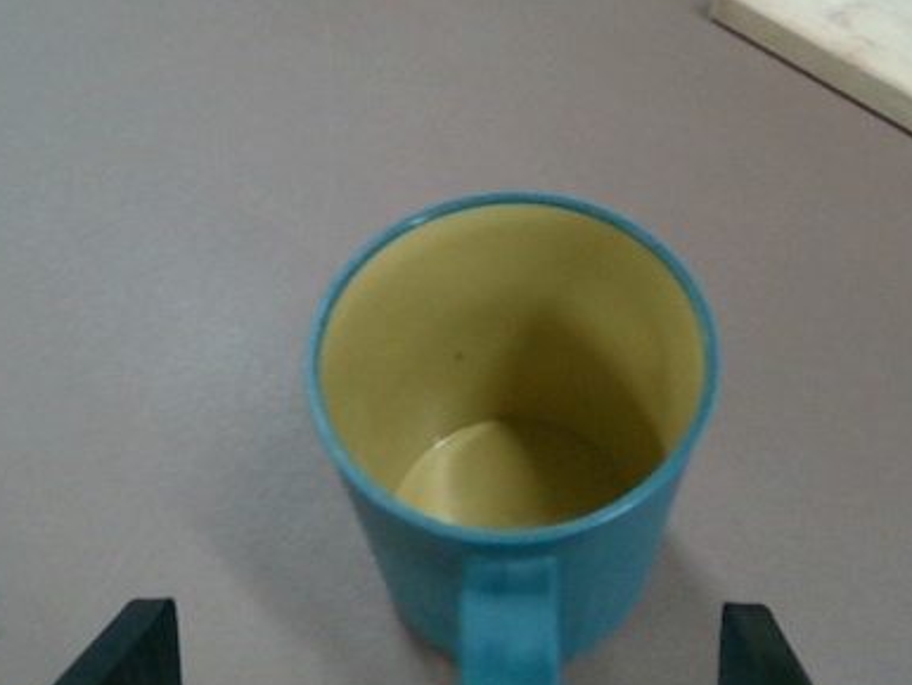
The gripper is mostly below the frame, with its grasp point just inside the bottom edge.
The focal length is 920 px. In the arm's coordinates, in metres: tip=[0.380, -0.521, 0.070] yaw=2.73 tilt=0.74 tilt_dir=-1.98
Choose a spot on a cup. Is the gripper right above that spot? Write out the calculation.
Cup: at (512, 370)
Spot straight below the gripper: (449, 656)
Offset right in the picture ≈ 0.013 m
Offset up in the picture ≈ 0.091 m
Picture right, in the arm's axes = (cos(yaw), sin(yaw)) = (cos(2.73), sin(2.73)) = (-0.916, 0.400)
Picture up, in the arm's axes = (-sin(yaw), cos(yaw)) = (-0.400, -0.916)
Move = offset right · picture right + offset up · picture up = 0.013 · (-0.916, 0.400) + 0.091 · (-0.400, -0.916) = (-0.048, -0.078) m
New position = tip + move = (0.380, -0.521) + (-0.048, -0.078) = (0.332, -0.599) m
Length of the move = √((-0.048)² + (-0.078)²) = 0.092 m
Lined up (within 0.02 m)? 0.092 ≥ 0.02, so no
